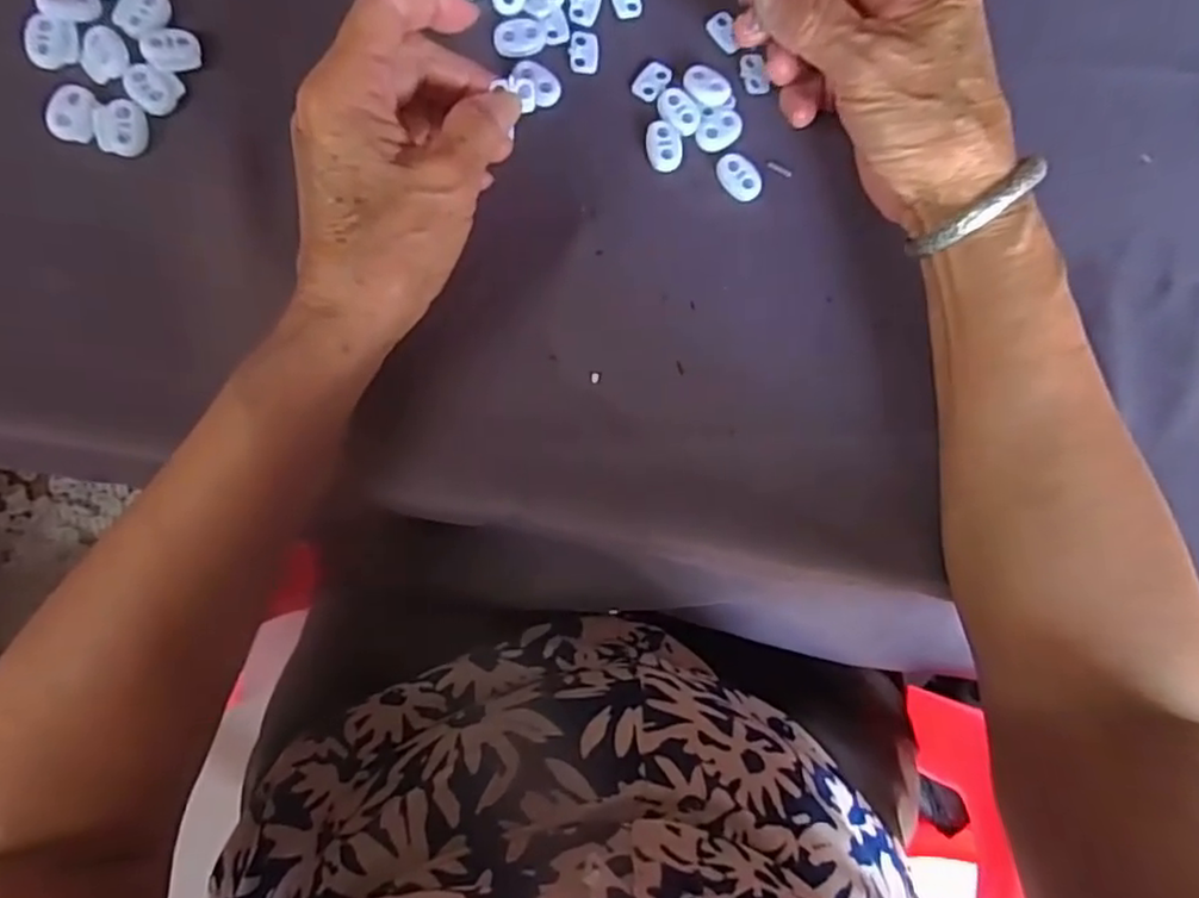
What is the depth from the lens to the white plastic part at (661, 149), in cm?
34.6
